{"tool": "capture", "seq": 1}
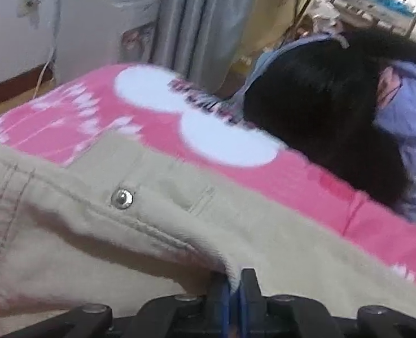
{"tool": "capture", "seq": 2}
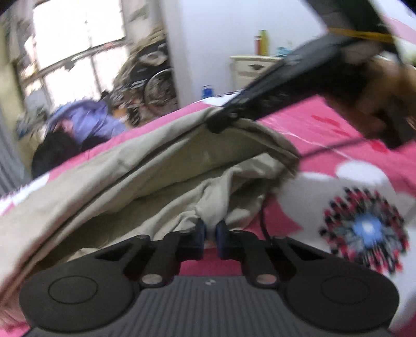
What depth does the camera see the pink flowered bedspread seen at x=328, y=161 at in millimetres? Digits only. 248
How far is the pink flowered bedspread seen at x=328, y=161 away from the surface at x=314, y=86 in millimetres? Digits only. 184
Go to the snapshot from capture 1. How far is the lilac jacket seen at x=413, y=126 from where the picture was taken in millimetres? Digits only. 669
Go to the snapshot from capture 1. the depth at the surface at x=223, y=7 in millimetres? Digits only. 1263
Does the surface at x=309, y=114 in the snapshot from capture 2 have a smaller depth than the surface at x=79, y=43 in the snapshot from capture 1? yes
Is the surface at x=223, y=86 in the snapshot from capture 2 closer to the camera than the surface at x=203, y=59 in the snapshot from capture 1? no
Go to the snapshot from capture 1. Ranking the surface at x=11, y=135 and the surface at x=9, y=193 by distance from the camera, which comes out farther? surface at x=11, y=135
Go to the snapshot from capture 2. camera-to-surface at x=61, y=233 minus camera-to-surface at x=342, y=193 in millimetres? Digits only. -55
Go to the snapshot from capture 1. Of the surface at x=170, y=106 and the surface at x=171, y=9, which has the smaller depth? surface at x=170, y=106
